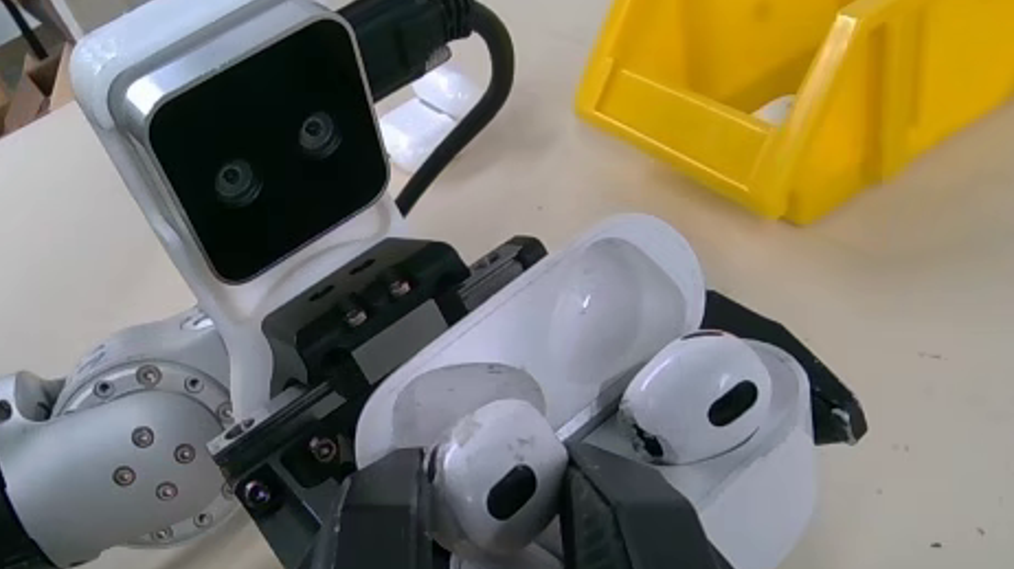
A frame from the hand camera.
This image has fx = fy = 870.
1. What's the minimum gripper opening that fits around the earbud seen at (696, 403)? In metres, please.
Probably around 0.019 m.
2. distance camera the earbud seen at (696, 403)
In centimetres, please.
Depth: 10.8 cm.
